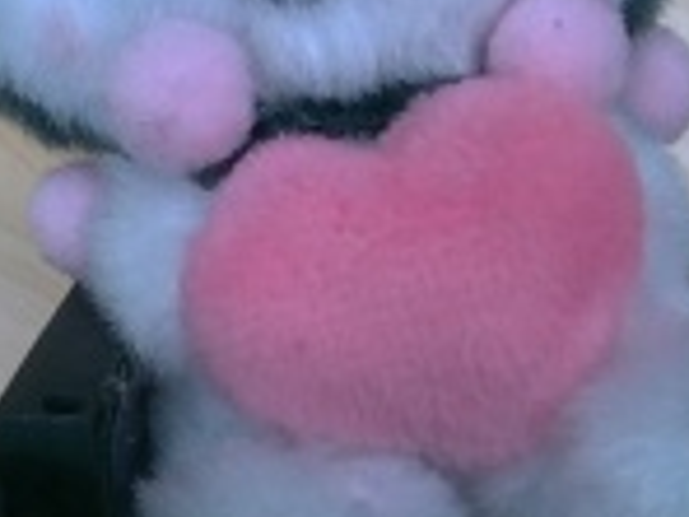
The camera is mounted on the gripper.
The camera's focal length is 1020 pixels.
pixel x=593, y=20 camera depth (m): 0.076
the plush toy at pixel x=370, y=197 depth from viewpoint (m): 0.070
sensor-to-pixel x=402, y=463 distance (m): 0.072
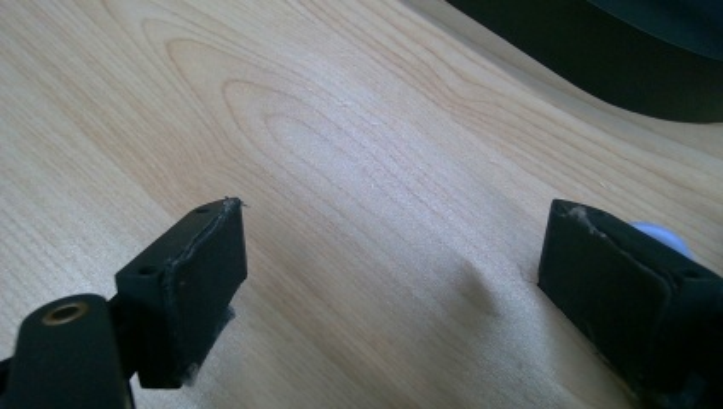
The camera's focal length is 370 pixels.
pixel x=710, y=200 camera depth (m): 0.132
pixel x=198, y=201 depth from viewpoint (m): 0.117
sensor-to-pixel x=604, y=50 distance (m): 0.130
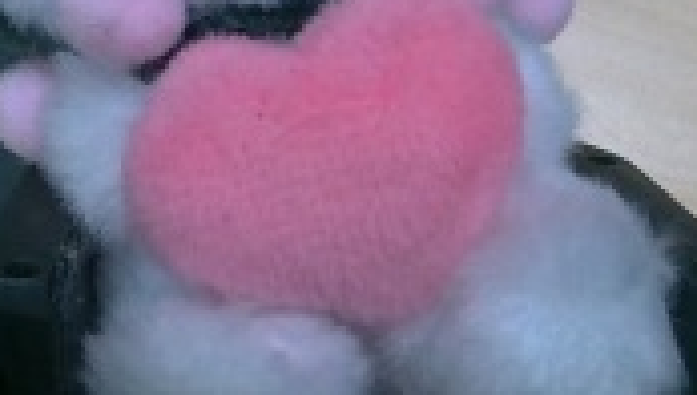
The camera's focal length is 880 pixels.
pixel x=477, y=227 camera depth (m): 0.072
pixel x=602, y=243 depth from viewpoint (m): 0.077
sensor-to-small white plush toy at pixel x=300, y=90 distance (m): 0.070
